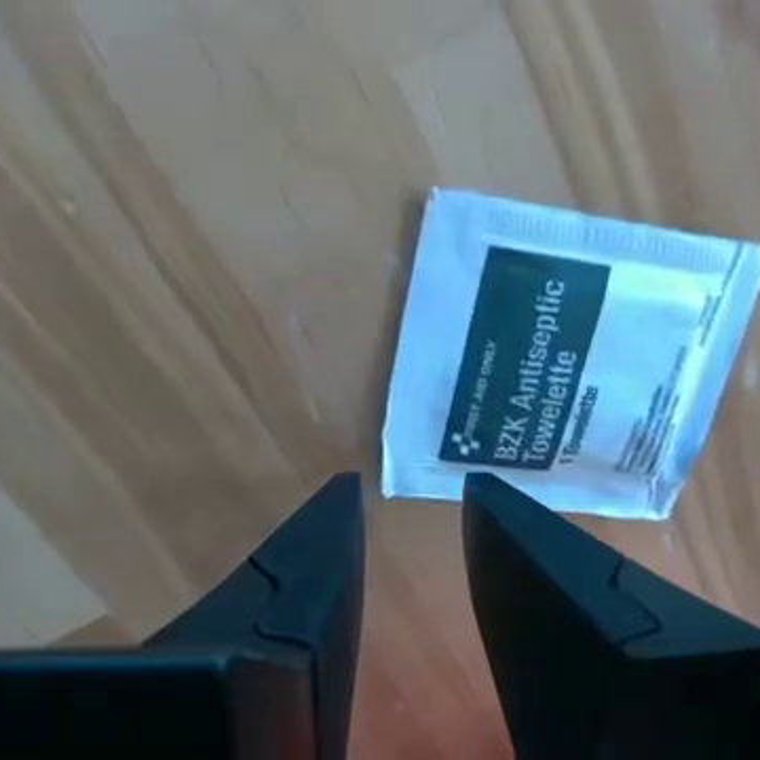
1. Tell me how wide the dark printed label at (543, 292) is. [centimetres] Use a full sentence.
The width across the dark printed label at (543, 292) works out to 2.1 centimetres.
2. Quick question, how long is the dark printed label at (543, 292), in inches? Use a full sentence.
The span of the dark printed label at (543, 292) along its longest direction is 1.5 inches.
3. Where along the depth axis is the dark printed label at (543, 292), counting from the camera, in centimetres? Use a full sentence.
The dark printed label at (543, 292) has a depth from the camera of 11.2 centimetres.
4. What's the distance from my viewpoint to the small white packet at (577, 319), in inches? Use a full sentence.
The small white packet at (577, 319) is at a depth of 4.5 inches.
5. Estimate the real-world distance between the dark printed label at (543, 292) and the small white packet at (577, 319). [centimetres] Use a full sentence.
A string stretched from the dark printed label at (543, 292) to the small white packet at (577, 319) would measure 0.8 centimetres.
